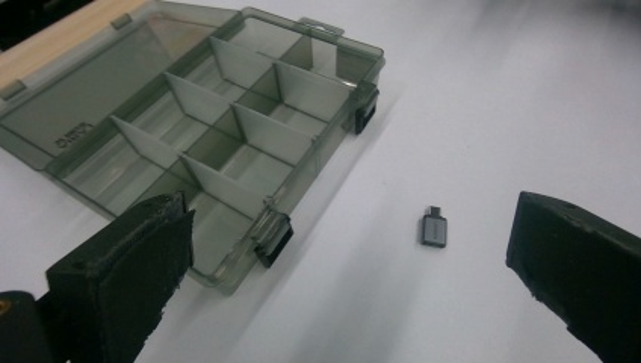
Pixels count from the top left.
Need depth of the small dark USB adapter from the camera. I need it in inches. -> Approximately 8.0 inches
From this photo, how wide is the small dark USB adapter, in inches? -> Approximately 0.6 inches
